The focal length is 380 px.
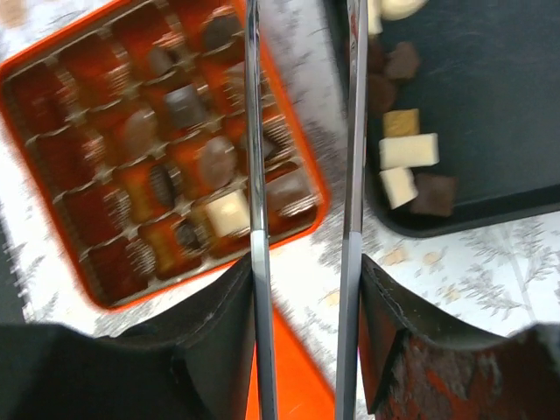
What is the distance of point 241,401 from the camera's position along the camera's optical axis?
101mm

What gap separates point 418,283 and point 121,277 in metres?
0.22

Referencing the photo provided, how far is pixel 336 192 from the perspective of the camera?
0.942 ft

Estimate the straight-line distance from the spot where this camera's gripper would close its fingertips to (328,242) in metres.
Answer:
0.15

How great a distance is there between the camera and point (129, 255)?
0.28 m

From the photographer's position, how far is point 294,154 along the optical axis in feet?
0.82

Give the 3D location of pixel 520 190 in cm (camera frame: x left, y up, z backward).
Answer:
(-17.4, 1.4, -26.1)

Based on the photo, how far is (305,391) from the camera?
30.1 centimetres

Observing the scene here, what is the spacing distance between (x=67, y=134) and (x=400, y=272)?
271 mm

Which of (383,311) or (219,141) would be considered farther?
(219,141)

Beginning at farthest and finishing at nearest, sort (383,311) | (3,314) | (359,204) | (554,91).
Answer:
(3,314)
(554,91)
(359,204)
(383,311)

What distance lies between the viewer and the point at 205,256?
0.27m

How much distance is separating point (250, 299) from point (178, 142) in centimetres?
19.7

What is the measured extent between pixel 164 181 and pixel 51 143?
84 millimetres

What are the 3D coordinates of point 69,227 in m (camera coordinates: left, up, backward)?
(0.148, -0.013, -0.277)

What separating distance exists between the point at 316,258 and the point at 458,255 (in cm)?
10.8

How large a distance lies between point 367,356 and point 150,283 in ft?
0.66

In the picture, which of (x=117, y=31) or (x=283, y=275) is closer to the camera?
(x=117, y=31)

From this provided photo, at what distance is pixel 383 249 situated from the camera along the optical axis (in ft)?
0.94

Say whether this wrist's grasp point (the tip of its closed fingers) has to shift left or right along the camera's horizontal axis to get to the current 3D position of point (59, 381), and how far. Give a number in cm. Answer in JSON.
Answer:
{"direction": "left", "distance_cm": 3.1}

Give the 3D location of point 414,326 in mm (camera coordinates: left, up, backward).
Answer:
(-27, -24, -74)

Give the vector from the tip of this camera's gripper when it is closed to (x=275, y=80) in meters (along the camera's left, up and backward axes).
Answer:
(0.013, 0.099, -0.084)

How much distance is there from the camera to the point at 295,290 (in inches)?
11.89

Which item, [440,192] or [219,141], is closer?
[440,192]

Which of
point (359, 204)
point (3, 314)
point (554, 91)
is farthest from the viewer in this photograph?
point (3, 314)

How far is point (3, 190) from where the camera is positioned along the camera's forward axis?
34.1 cm

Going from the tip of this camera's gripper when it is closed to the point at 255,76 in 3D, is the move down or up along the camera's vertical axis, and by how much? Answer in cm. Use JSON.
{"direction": "up", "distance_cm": 6.5}
